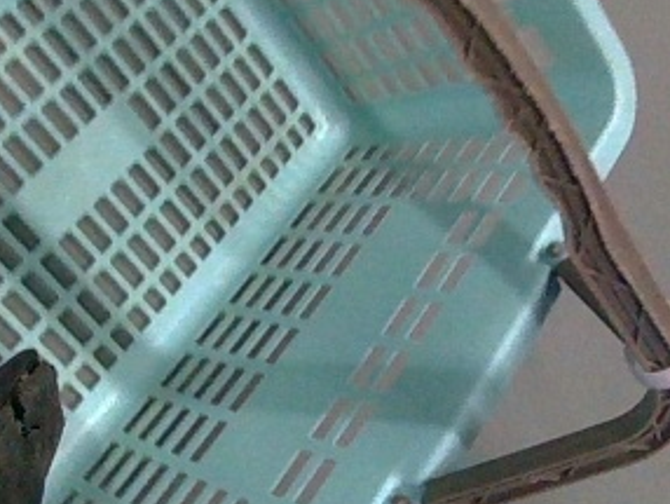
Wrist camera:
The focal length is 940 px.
the basket at (577, 71) / point (197, 198) distance = 9 inches
point (317, 392) depth from viewpoint = 17 inches
the basket at (577, 71) observed depth = 19 inches
